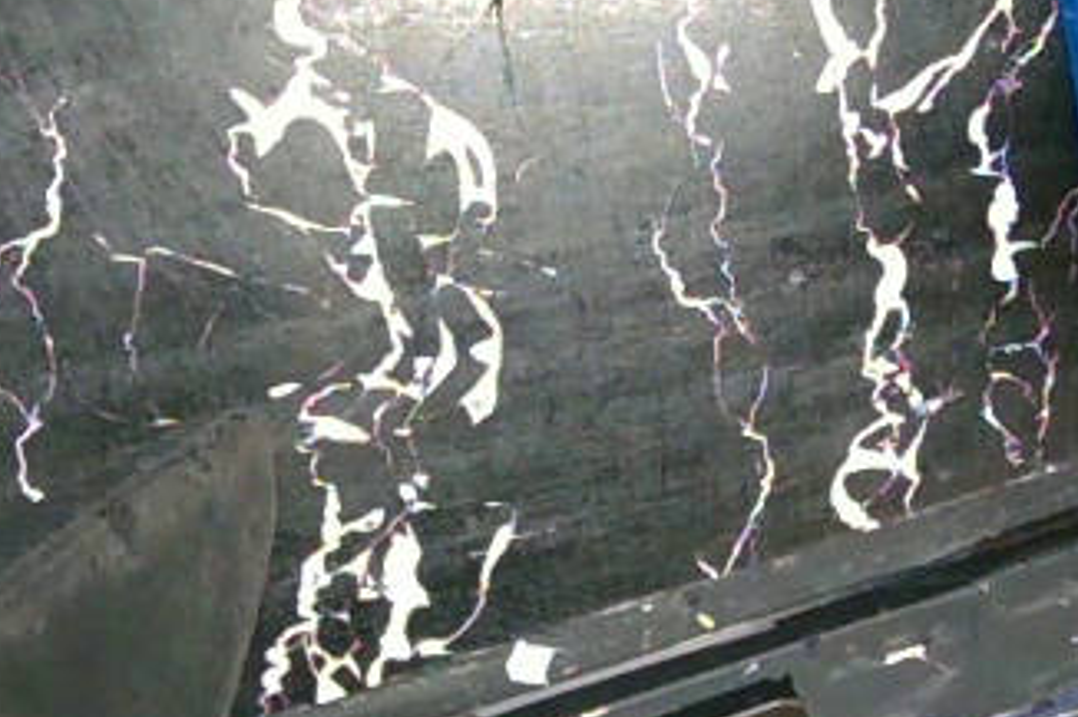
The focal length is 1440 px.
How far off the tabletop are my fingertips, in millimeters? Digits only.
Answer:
163
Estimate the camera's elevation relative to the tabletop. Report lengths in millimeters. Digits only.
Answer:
278
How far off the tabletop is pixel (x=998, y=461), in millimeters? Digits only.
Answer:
0
